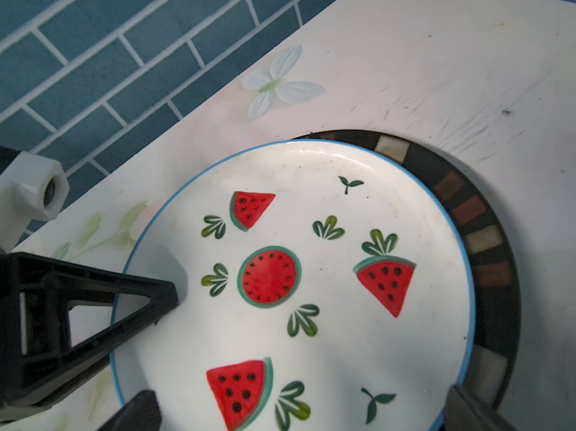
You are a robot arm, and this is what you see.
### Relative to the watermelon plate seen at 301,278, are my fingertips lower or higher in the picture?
Lower

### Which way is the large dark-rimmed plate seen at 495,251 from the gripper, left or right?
Right

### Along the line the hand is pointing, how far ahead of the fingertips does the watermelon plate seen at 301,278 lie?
About 9.3cm

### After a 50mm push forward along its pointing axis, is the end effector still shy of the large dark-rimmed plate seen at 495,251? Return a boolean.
True

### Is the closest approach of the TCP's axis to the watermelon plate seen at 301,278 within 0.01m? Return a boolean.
False

